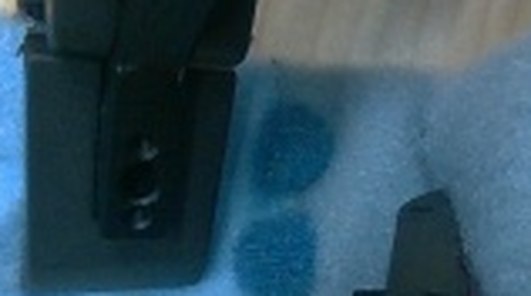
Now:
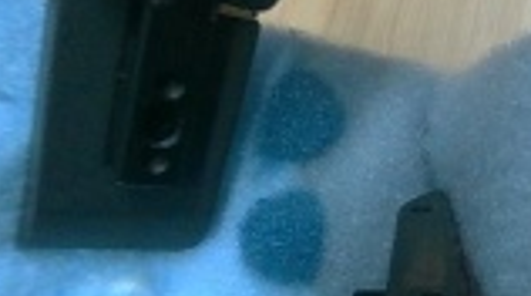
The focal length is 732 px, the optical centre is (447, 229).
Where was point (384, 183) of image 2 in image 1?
moved
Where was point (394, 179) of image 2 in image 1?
moved
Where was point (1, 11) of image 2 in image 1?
moved
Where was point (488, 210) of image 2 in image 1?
moved
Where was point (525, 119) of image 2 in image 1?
moved
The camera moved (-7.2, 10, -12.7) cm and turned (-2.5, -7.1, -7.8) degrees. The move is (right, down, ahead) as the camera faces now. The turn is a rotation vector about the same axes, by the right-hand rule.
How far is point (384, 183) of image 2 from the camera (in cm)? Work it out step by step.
Same point in image 1: it moved, so can't triangulate
Estimated depth ≈ 10.3 cm
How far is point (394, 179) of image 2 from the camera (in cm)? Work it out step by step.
Same point in image 1: it moved, so can't triangulate
Estimated depth ≈ 10.4 cm
